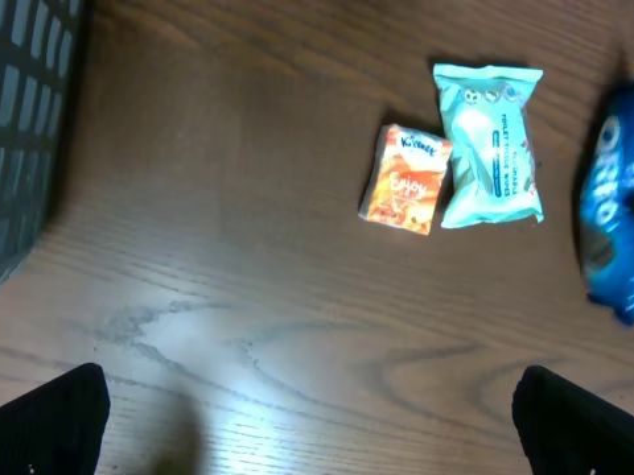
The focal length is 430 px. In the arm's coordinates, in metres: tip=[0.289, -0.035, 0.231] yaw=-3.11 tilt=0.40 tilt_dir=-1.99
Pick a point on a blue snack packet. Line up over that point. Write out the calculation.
Blue snack packet: at (624, 246)
Where the gripper would land: (251, 251)
Offset right in the image ≈ 0.298 m
Offset up in the image ≈ 0.005 m
Image right, in the arm's axes = (cos(yaw), sin(yaw)) = (cos(-3.11), sin(-3.11)) = (-1.000, -0.032)
Image up, in the arm's axes = (-sin(yaw), cos(yaw)) = (0.032, -1.000)
Move = offset right × image right + offset up × image up = 0.298 × (-1.000, -0.032) + 0.005 × (0.032, -1.000) = (-0.298, -0.015) m
Target = tip + move = (0.289, -0.035) + (-0.298, -0.015) = (-0.009, -0.050) m
Length of the move = √((-0.298)² + (-0.015)²) = 0.298 m
Already lined up (within 0.02 m)? 0.298 ≥ 0.02, so no
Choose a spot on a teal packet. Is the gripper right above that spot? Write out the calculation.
Teal packet: at (485, 93)
Where the gripper would land: (251, 251)
Offset right in the image ≈ 0.167 m
Offset up in the image ≈ 0.119 m
Image right, in the arm's axes = (cos(yaw), sin(yaw)) = (cos(-3.11), sin(-3.11)) = (-1.000, -0.032)
Image up, in the arm's axes = (-sin(yaw), cos(yaw)) = (0.032, -1.000)
Move = offset right × image right + offset up × image up = 0.167 × (-1.000, -0.032) + 0.119 × (0.032, -1.000) = (-0.163, -0.124) m
Target = tip + move = (0.289, -0.035) + (-0.163, -0.124) = (0.126, -0.159) m
Length of the move = √((-0.163)² + (-0.124)²) = 0.205 m
Lined up (within 0.02 m)? 0.205 ≥ 0.02, so no
